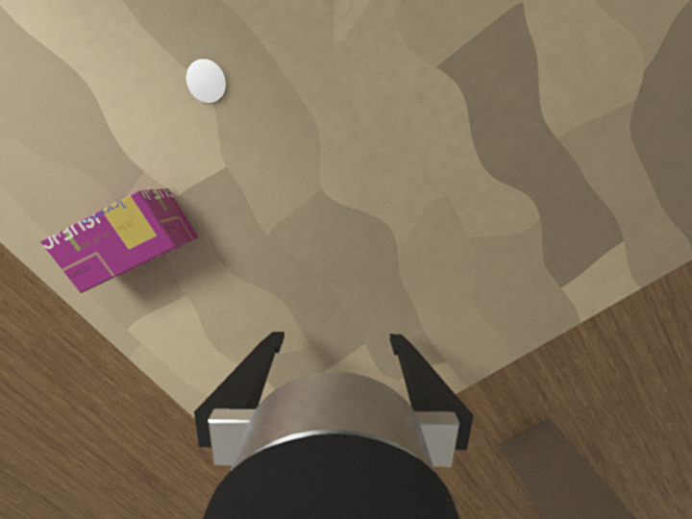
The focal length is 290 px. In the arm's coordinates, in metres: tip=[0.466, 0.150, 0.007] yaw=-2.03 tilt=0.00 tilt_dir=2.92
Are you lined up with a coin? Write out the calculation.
Coin: at (207, 81)
Where the gripper would land: (337, 318)
Gap right in the image ≈ -0.074 m
Gap up in the image ≈ 0.144 m
Image right, in the arm's axes = (cos(yaw), sin(yaw)) = (cos(-2.03), sin(-2.03)) = (-0.443, -0.896)
Image up, in the arm's axes = (-sin(yaw), cos(yaw)) = (0.896, -0.443)
Move = gap right × image right + gap up × image up = -0.074 × (-0.443, -0.896) + 0.144 × (0.896, -0.443) = (0.162, 0.003) m
Target = tip + move = (0.466, 0.150) + (0.162, 0.003) = (0.628, 0.153) m
Length of the move = √(0.162² + 0.003²) = 0.162 m
Lined up (within 0.02 m)? 0.162 ≥ 0.02, so no
